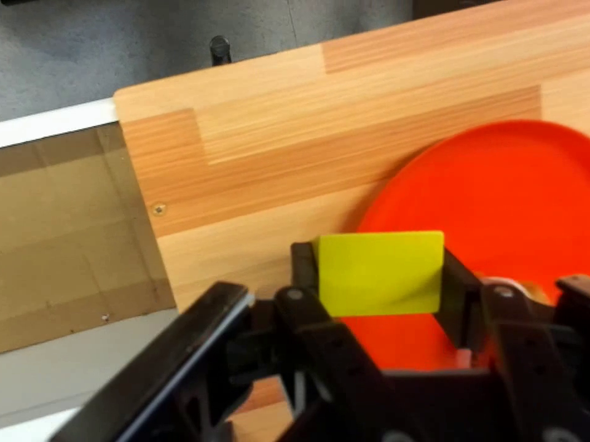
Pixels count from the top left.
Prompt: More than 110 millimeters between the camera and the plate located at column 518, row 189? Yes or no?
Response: yes

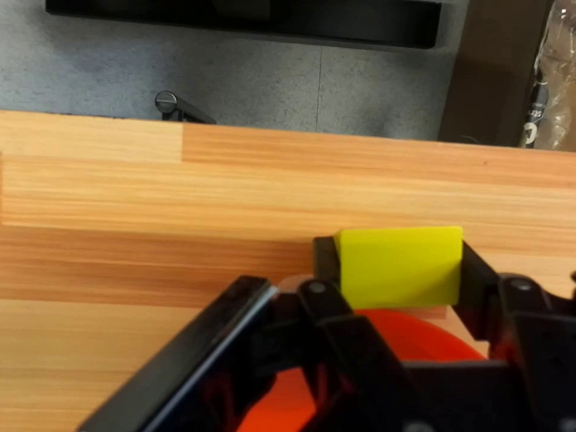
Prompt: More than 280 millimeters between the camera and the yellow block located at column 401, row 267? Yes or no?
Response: no

